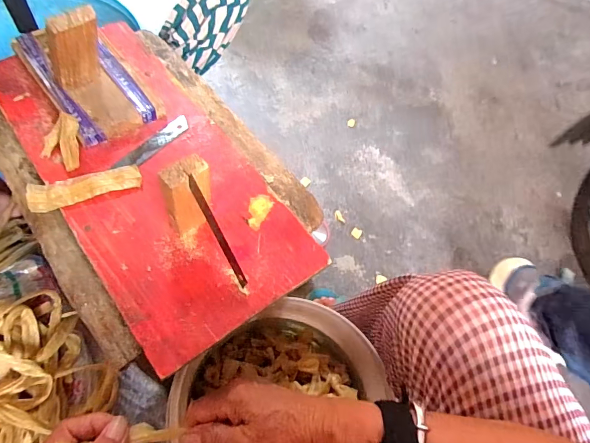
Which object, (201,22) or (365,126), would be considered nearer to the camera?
(201,22)

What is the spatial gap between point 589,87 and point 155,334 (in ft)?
4.971

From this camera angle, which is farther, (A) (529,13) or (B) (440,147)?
(A) (529,13)

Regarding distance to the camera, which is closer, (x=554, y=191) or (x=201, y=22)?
(x=201, y=22)

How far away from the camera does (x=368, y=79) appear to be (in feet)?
3.785

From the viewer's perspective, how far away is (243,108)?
3.352ft

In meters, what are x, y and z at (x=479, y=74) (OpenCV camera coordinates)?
(0.557, -0.449, 1.237)

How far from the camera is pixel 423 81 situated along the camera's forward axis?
119.1 cm

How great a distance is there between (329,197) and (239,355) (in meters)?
0.464

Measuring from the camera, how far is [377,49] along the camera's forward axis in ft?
4.045

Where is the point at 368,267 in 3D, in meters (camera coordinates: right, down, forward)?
(0.155, 0.099, 0.845)

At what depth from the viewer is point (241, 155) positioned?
0.384 metres

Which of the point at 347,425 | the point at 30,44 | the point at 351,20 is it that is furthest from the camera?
the point at 351,20

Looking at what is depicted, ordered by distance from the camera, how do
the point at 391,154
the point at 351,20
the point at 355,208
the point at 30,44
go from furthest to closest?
1. the point at 351,20
2. the point at 391,154
3. the point at 355,208
4. the point at 30,44

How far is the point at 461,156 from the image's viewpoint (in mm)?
1068

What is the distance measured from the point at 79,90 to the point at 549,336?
745 mm

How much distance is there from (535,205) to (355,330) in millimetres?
745

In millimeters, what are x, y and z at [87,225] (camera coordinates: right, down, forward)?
(-178, 4, 316)

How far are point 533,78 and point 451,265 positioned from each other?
0.773 m

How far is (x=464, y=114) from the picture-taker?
114.1cm

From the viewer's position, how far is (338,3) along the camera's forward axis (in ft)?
4.381

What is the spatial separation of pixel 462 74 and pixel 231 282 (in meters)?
1.175

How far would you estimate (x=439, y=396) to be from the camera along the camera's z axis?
338 mm
